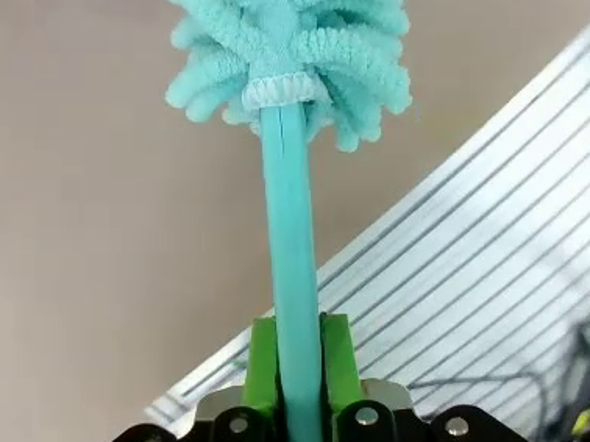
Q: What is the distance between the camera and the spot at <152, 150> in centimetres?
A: 41.1 centimeters.
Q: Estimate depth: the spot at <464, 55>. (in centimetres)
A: 38.1 centimeters.
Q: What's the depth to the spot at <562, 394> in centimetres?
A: 67.0 centimeters.
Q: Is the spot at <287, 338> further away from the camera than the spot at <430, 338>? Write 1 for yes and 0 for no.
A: 0
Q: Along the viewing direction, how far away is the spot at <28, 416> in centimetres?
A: 53.2 centimeters.
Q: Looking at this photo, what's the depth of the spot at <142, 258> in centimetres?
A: 44.9 centimeters.
